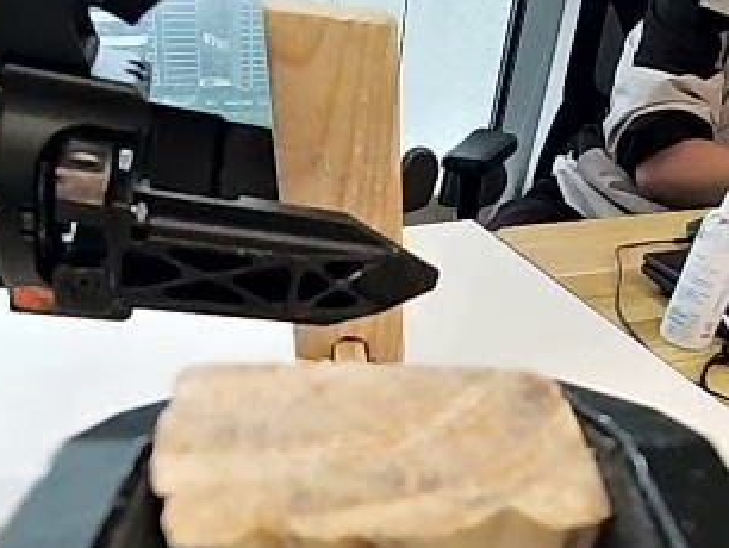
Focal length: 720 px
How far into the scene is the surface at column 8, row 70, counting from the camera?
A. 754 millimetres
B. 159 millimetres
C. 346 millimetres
B
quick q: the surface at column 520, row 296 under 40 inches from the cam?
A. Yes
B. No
A
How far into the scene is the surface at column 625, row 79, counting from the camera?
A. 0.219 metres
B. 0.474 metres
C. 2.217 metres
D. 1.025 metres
D
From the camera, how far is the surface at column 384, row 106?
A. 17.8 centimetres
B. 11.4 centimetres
A
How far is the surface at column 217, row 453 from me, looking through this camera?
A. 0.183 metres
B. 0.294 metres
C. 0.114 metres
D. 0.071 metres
D
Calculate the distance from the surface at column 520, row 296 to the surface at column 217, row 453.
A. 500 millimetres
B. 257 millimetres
A
